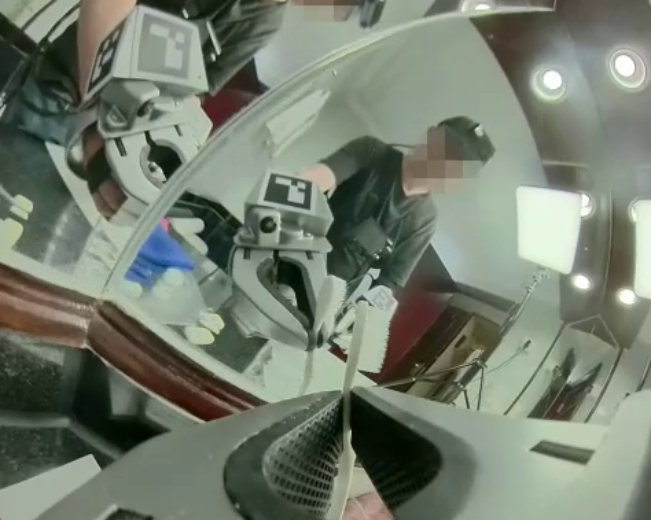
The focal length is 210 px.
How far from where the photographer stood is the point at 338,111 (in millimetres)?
1446

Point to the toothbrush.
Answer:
(356, 347)

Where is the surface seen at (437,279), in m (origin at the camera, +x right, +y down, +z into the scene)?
(1.122, 0.176, 1.898)

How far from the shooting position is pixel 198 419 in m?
0.10

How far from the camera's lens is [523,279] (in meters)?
1.28

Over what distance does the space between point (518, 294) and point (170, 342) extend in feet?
7.39

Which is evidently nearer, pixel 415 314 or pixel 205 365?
pixel 205 365

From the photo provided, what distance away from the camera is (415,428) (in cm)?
5.1

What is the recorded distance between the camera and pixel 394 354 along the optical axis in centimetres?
188.6

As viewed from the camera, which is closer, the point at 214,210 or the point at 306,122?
the point at 306,122

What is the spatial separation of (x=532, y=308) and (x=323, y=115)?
7.335ft

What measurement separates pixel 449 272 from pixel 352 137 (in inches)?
62.87

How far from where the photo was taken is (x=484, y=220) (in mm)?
1327

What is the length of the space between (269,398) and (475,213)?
1.78 m

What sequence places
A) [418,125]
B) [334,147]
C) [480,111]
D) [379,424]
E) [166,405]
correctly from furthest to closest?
[334,147]
[418,125]
[480,111]
[166,405]
[379,424]

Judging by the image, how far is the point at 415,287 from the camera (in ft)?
6.00

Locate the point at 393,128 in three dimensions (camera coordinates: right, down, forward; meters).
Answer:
(0.503, -1.033, 1.434)

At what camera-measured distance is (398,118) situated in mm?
1323
